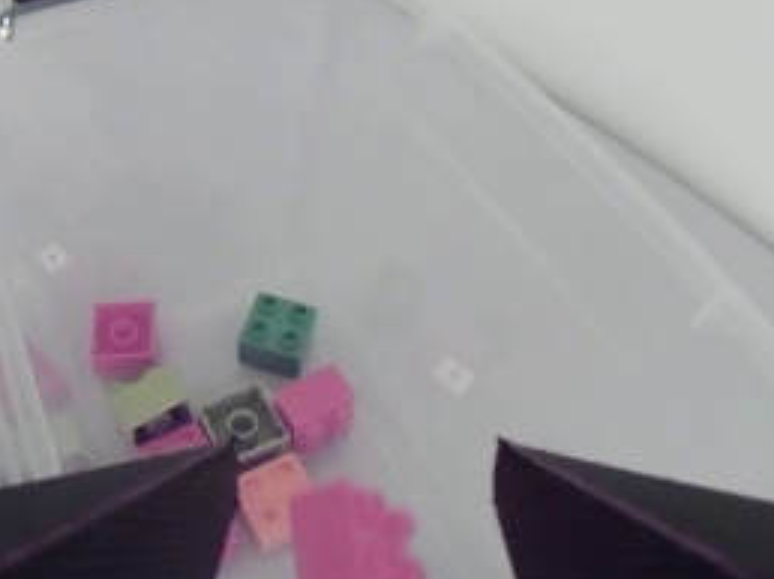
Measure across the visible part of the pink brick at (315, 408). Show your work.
True size ≈ 3.2 cm
Edges: (286, 422), (352, 392)
Size in pixels = √((352 − 286)² + (422 − 392)²) = 72 px
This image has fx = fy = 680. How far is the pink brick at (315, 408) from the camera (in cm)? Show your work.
Depth = focal length × true size / size in pixels = 680 × 3.2 / 72 = 30.2 cm
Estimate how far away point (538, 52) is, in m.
0.52
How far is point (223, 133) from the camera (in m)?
0.31
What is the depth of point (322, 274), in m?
0.37
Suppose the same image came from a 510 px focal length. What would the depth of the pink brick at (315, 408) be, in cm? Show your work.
Depth = focal length × true size / size in pixels = 510 × 3.2 / 72 = 22.7 cm
